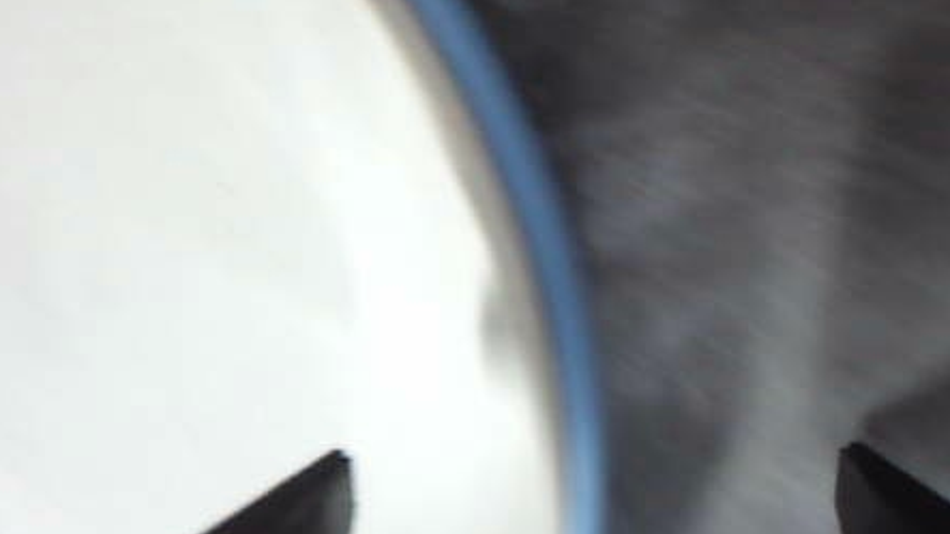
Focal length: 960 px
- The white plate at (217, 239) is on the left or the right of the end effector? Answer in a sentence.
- Relative to the gripper, the white plate at (217, 239) is on the left.
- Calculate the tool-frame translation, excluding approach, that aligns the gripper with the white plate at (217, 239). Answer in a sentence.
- To line the gripper up with the white plate at (217, 239) in its own frame, it should move 5.7 cm to the left and 2.1 cm up.
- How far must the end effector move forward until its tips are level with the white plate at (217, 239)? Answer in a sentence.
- To be level with the white plate at (217, 239), the gripper must still advance 3.2 cm.
